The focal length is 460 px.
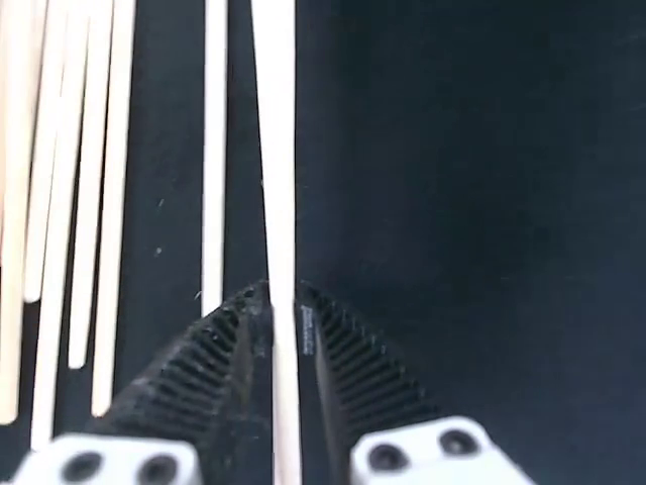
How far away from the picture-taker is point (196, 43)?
147mm

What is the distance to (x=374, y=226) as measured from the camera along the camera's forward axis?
0.172 metres

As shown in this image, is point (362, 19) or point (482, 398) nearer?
point (362, 19)

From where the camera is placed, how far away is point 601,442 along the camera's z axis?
215 mm

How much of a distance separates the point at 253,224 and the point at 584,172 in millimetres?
135

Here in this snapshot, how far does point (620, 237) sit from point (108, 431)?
20.6 centimetres

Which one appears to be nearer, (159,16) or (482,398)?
(159,16)

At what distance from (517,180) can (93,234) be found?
0.511ft

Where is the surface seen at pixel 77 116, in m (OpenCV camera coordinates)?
(-0.073, -0.037, 0.141)

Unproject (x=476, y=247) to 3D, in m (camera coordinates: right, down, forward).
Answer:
(0.064, 0.004, 0.183)

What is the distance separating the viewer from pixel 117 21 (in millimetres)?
139

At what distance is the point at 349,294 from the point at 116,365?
0.285 ft

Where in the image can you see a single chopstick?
[275, 152]

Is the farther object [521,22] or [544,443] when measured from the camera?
[544,443]

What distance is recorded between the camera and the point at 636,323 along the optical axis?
0.207m

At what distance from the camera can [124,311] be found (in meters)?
0.158

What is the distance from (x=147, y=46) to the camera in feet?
0.474

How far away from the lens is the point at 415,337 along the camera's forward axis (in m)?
0.186
